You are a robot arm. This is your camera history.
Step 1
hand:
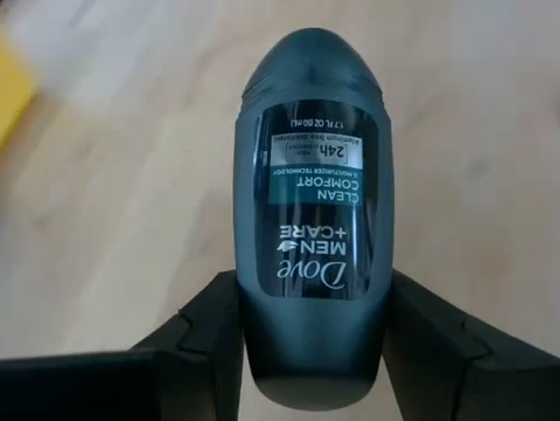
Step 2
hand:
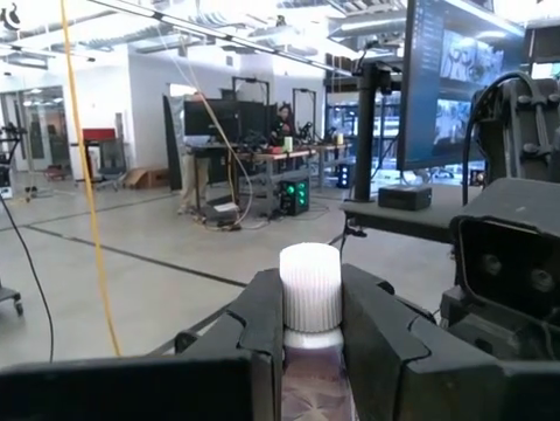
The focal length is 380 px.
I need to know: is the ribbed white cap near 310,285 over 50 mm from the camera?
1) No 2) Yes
2)
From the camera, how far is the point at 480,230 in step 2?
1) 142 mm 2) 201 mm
1)
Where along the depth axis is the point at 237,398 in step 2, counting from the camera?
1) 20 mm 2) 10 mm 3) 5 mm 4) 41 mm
4)
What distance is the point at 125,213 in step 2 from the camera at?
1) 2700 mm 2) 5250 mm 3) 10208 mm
2)
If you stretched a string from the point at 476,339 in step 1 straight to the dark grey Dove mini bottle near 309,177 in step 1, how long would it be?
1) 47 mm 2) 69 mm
1)
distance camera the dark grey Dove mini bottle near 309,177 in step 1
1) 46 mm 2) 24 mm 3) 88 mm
3)
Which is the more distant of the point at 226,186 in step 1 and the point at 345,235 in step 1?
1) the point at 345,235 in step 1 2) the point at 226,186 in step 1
2)
